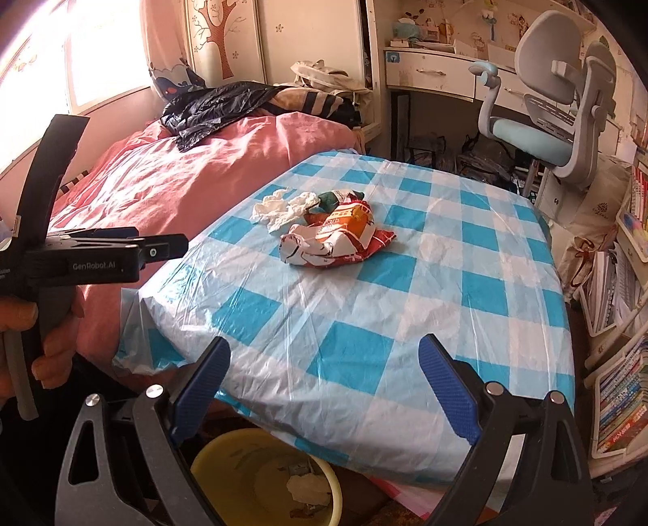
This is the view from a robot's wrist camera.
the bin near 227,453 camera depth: 304 mm
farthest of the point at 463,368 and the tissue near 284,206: the tissue near 284,206
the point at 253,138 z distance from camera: 525 mm
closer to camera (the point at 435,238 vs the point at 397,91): the point at 435,238
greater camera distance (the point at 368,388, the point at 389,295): the point at 389,295
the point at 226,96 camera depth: 786 mm
